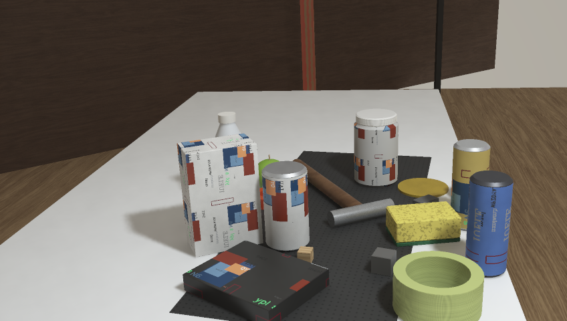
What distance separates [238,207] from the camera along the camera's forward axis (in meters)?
0.90

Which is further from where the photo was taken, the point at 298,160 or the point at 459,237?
the point at 298,160

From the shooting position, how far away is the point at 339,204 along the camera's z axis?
1.03 metres

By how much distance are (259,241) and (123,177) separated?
1.433 feet

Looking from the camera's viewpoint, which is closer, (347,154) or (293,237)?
(293,237)

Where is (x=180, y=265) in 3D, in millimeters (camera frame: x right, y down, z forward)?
(-147, 150, 876)

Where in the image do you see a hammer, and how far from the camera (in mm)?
(345, 201), 1014 mm

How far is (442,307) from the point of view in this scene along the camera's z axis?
68.5 centimetres

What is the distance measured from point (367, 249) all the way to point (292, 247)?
0.361 feet

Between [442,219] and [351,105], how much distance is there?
0.87 m

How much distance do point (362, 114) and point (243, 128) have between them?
0.50 m

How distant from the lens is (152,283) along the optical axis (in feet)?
2.72

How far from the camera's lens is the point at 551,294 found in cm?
215.9

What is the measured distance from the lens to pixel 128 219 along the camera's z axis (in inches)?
40.95

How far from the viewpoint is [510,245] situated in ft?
8.28

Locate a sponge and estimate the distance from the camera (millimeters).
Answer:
(422,224), 888 millimeters

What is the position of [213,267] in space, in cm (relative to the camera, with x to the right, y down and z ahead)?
(-9.3, 14.2, 81.2)

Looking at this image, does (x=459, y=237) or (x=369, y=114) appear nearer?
(x=459, y=237)

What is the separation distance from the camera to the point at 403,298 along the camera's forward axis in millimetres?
711

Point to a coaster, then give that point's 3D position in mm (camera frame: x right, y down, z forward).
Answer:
[422,187], at (252, 49, 1101)

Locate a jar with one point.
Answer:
(376, 148)
